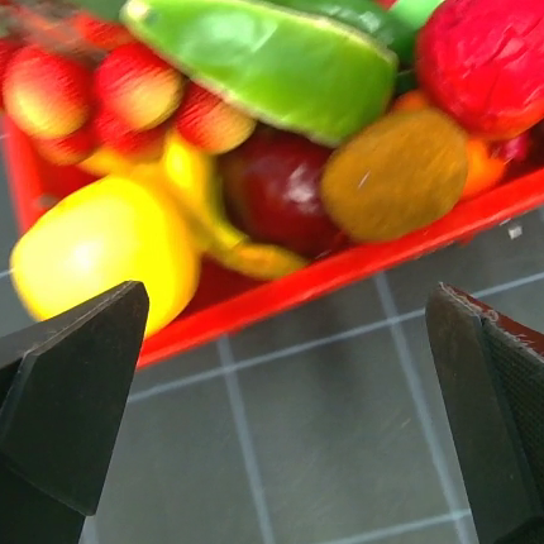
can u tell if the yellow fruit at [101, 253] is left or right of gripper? Left
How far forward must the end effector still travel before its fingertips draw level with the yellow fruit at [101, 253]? Roughly 4 cm
